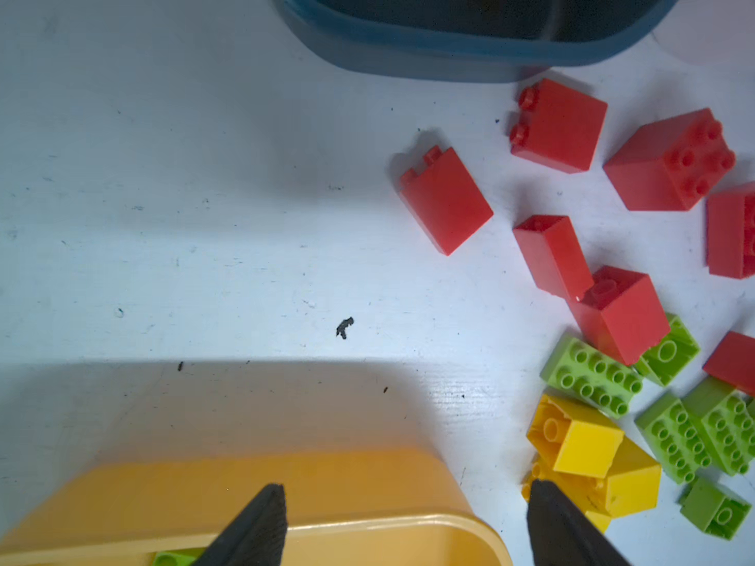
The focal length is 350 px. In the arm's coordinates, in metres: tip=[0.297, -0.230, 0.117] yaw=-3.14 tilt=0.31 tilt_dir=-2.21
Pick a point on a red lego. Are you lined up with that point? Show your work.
Red lego: pixel (672, 162)
Where the gripper would land: (375, 358)
Gap right in the picture ≈ 0.140 m
Gap up in the picture ≈ 0.097 m
Picture right, in the arm's axes = (cos(yaw), sin(yaw)) = (cos(-3.14), sin(-3.14)) = (-1.000, -0.002)
Picture up, in the arm's axes = (-sin(yaw), cos(yaw)) = (0.002, -1.000)
Move = gap right × picture right + gap up × picture up = 0.140 × (-1.000, -0.002) + 0.097 × (0.002, -1.000) = (-0.140, -0.097) m
New position = tip + move = (0.297, -0.230) + (-0.140, -0.097) = (0.157, -0.327) m
Distance to move = √((-0.140)² + (-0.097)²) = 0.170 m
Lined up (within 0.02 m)? 0.170 ≥ 0.02, so no
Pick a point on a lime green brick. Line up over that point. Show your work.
Lime green brick: pixel (583, 372)
Where the gripper would land: (375, 358)
Gap right in the picture ≈ 0.129 m
Gap up in the picture ≈ -0.015 m
Picture right, in the arm's axes = (cos(yaw), sin(yaw)) = (cos(-3.14), sin(-3.14)) = (-1.000, -0.002)
Picture up, in the arm's axes = (-sin(yaw), cos(yaw)) = (0.002, -1.000)
Move = gap right × picture right + gap up × picture up = 0.129 × (-1.000, -0.002) + (-0.015) × (0.002, -1.000) = (-0.129, 0.015) m
New position = tip + move = (0.297, -0.230) + (-0.129, 0.015) = (0.168, -0.215) m
Distance to move = √((-0.129)² + 0.015²) = 0.130 m
Lined up already (within 0.02 m)? 0.130 ≥ 0.02, so no
